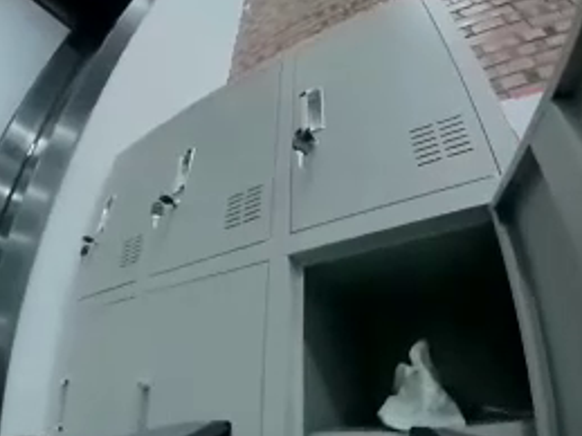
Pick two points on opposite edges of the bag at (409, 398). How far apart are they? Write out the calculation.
True size ≈ 7.3 cm
Endpoints: (377, 415), (440, 383)
Size in pixels = √((440 - 377)² + (415 - 383)²) = 71 px
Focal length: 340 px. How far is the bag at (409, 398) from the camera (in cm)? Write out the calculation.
Distance = focal length × true size / size in pixels = 340 × 7.3 / 71 = 35.0 cm
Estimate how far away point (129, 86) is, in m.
0.99
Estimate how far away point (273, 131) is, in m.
0.53
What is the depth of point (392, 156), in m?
0.39
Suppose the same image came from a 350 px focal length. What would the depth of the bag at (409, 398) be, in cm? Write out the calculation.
Distance = focal length × true size / size in pixels = 350 × 7.3 / 71 = 36.0 cm
